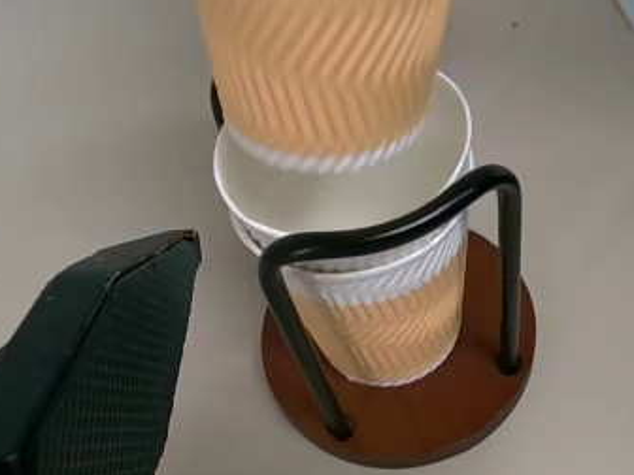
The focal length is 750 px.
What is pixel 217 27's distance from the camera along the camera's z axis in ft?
0.534

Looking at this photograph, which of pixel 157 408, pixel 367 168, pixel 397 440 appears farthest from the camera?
pixel 397 440

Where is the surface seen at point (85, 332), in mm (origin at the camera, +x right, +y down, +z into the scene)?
(-21, 9, 71)

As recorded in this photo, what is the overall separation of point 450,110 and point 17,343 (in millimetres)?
160

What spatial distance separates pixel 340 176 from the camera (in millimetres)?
198

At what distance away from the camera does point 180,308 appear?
0.097 m

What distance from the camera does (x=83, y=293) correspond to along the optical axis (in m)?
0.077

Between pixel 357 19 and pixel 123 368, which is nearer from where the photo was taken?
pixel 123 368

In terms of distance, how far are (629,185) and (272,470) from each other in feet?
0.611

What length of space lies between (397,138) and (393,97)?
0.046ft

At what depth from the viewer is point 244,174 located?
0.206 meters

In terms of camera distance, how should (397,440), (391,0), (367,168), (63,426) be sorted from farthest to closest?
(397,440)
(367,168)
(391,0)
(63,426)

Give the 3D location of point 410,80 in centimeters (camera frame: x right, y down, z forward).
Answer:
(2.1, -3.6, 16.9)

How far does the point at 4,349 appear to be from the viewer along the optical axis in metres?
0.070

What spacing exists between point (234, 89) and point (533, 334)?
0.157m

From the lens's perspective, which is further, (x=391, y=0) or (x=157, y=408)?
(x=391, y=0)

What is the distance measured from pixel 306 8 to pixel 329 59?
0.013 meters

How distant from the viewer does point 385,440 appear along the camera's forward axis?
0.853 feet

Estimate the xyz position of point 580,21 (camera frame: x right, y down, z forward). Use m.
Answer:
(0.135, -0.111, 0.369)

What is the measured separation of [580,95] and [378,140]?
202mm

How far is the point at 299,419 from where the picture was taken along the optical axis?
0.273 m

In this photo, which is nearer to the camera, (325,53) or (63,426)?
(63,426)

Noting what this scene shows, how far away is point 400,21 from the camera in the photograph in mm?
153
